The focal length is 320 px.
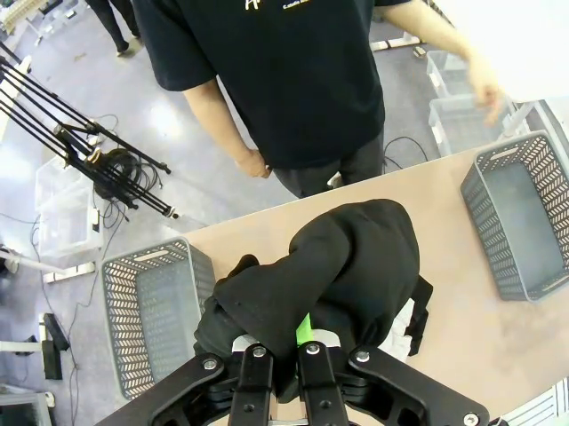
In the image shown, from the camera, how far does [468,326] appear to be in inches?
21.46

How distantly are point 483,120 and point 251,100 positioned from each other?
1564 millimetres

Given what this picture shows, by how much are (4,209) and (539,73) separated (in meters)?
3.62

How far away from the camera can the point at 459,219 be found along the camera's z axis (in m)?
0.61

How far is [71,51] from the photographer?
261.8 cm

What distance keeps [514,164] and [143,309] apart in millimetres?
936

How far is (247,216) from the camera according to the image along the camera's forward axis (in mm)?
705

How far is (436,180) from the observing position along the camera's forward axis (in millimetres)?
646

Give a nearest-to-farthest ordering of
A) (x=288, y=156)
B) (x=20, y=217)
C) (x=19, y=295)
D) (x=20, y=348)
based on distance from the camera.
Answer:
1. (x=288, y=156)
2. (x=20, y=348)
3. (x=19, y=295)
4. (x=20, y=217)

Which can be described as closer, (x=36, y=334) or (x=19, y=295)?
(x=36, y=334)

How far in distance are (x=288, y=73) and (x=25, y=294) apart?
2.51m

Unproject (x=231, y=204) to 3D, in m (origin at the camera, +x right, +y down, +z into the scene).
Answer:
(-0.274, -0.050, 1.693)

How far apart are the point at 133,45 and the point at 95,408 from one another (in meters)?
2.84

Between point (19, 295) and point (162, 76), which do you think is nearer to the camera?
point (162, 76)

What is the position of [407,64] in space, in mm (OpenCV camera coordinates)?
(781, -941, 1763)

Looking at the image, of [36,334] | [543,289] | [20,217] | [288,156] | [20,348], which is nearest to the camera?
[543,289]

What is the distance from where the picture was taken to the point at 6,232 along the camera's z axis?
6.669ft

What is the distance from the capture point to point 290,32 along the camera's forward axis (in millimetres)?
455

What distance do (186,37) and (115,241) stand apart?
1655 mm

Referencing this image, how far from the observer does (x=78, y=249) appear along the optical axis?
1.75 m

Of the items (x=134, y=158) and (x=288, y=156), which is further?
(x=134, y=158)

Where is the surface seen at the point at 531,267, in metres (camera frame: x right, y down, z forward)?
(0.538, 0.116, 0.542)

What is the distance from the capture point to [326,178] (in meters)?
0.92
